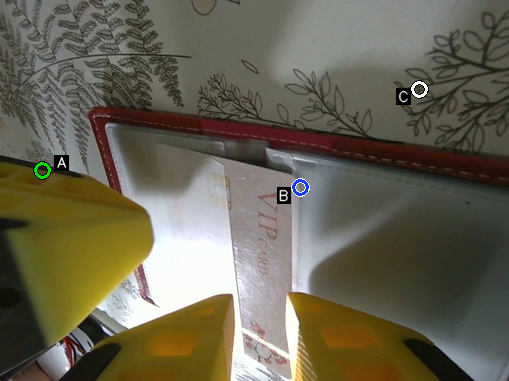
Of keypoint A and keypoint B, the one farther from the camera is keypoint A.
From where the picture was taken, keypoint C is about 6.2 cm away.
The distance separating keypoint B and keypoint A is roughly 9.4 cm.
